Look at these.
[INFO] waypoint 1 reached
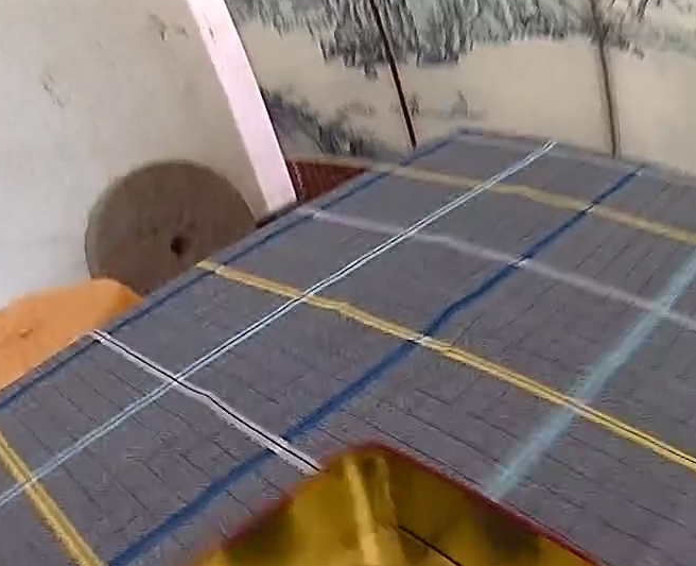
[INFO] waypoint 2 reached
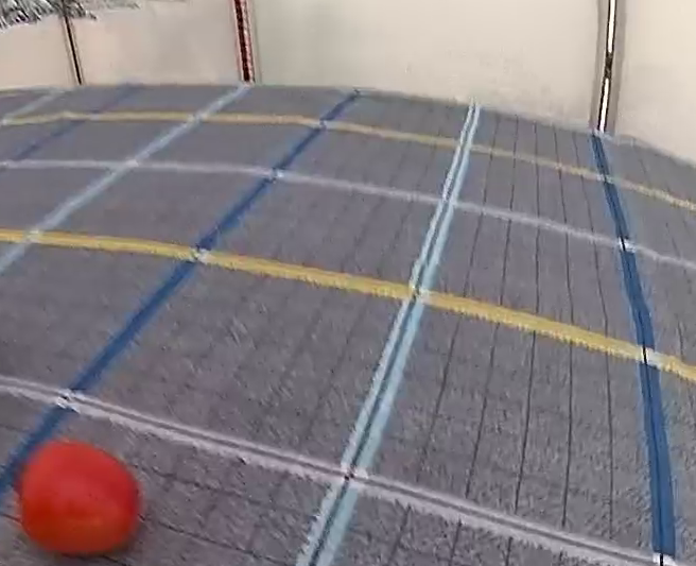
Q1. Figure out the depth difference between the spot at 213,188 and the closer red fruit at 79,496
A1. 227 mm

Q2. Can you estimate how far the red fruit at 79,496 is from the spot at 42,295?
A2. 152 mm

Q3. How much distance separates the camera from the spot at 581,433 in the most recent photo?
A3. 218 mm

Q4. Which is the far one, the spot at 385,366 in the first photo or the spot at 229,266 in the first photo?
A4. the spot at 229,266 in the first photo

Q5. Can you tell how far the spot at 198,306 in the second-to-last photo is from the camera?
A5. 472 mm

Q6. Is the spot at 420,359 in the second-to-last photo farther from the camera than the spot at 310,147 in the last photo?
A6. no

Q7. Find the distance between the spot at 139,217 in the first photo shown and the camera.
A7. 1594 mm

